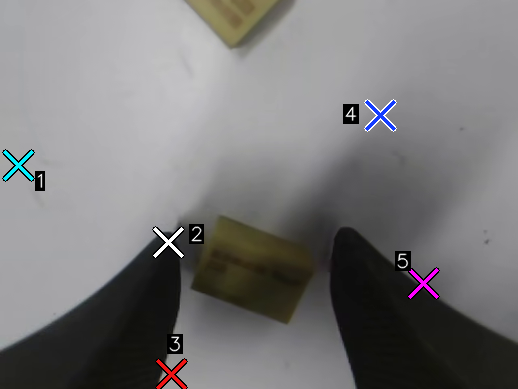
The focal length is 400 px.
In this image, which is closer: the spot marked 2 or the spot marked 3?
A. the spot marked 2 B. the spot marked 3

A. the spot marked 2

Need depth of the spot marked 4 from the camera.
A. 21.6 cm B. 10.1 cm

B. 10.1 cm

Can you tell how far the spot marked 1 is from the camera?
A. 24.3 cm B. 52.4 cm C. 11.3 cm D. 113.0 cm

C. 11.3 cm

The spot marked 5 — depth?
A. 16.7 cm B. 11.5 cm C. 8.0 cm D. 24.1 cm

B. 11.5 cm

